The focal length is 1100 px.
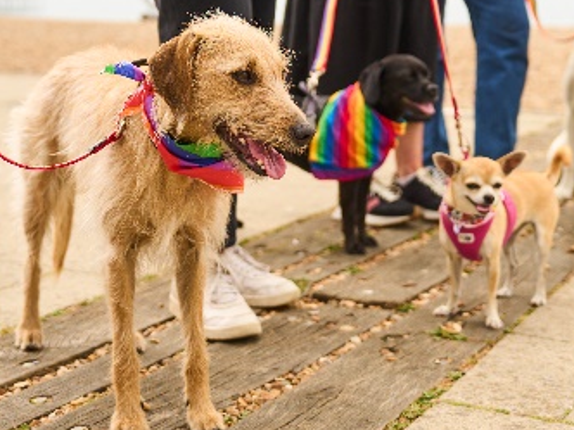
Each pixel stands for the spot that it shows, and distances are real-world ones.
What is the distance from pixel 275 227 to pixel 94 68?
2373 mm

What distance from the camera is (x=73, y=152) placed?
3.30 m

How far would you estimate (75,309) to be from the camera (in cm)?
423

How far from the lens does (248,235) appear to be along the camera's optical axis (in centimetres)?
552

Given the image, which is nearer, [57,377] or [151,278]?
[57,377]

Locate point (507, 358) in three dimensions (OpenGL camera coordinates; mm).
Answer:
(733, -478, -3627)

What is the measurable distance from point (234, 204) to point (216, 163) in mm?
1338

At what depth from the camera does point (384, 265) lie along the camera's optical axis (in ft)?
16.2

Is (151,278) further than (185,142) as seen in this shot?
Yes

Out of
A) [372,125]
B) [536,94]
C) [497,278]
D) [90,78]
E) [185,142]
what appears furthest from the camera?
[536,94]

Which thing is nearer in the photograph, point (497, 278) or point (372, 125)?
point (497, 278)

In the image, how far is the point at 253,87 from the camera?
2.79 meters

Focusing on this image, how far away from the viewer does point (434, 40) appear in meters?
5.36

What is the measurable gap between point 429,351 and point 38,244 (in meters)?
1.37

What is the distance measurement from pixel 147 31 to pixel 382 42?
21.4 m

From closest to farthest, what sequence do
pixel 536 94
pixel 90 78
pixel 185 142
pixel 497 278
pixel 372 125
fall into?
pixel 185 142
pixel 90 78
pixel 497 278
pixel 372 125
pixel 536 94

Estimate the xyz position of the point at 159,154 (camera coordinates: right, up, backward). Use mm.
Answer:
(-333, 159, -2916)

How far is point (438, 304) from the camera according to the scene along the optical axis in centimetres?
431

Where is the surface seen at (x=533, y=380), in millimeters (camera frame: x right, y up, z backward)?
(769, -519, -3400)

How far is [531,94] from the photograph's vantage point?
1319 centimetres

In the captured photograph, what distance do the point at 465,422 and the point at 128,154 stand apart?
1.19 m

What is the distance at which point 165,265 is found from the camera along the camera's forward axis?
10.3ft

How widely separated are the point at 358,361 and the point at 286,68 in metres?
1.14
